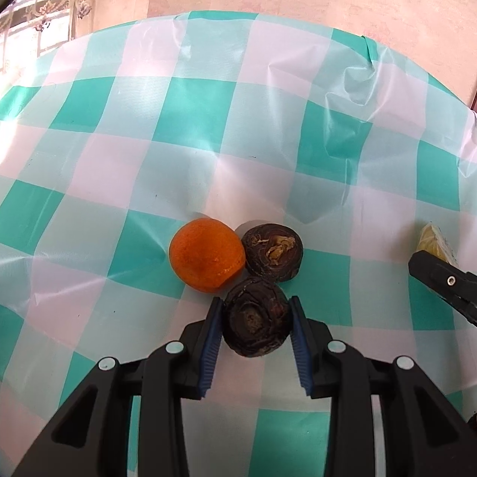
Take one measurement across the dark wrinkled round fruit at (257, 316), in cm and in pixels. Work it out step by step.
Real size ≈ 3.8 cm
Endpoints: (257, 277), (257, 356)
Size in pixels = 356 - 277 = 79 px
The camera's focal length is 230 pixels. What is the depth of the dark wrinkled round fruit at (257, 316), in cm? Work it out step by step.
Distance = focal length · real size / size in pixels = 230 · 3.8 / 79 = 11.1 cm
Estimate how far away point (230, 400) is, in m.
0.10
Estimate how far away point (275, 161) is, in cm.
15.6
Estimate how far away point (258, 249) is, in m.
0.14
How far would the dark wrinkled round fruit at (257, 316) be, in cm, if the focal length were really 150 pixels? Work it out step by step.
Distance = focal length · real size / size in pixels = 150 · 3.8 / 79 = 7.2 cm
